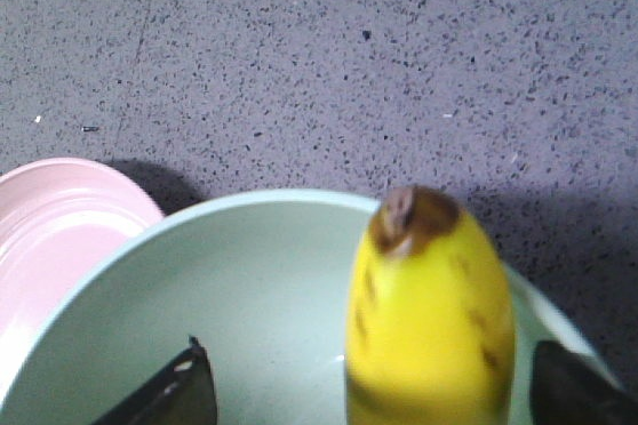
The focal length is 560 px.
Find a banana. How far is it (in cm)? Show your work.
Pixel: (430, 339)
Opposite edges: (345, 349), (510, 390)
Apparent span = √((510 - 345)² + (390 - 349)²) = 170 px
Actual span ≈ 3.4 cm
Distance from the camera = focal length × actual span / apparent span = 560 × 3.4 / 170 = 11.2 cm
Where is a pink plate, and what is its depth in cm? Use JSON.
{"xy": [70, 209], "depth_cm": 30.1}
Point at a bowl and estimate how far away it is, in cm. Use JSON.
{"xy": [245, 272], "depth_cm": 18.5}
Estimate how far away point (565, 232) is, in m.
0.214
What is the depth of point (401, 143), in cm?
24.9
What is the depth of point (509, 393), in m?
0.116
